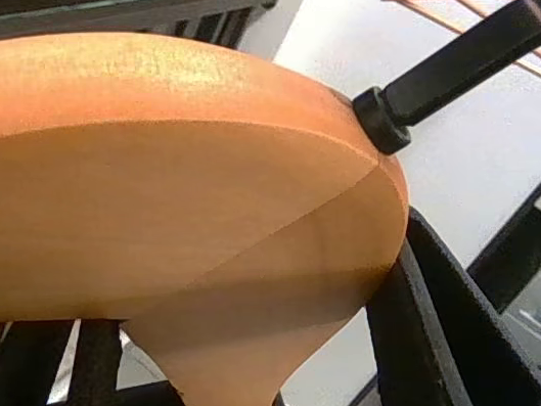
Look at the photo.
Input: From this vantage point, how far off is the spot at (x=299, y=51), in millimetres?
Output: 1346 millimetres
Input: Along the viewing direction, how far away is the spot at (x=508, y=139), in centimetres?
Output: 131.2 centimetres
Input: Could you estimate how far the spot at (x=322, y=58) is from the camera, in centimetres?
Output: 134.0 centimetres
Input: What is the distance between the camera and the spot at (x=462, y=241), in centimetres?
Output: 140.3 centimetres
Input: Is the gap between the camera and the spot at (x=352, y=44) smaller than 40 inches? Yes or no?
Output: no
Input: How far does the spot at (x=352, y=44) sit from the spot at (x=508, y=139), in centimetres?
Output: 34.0 centimetres
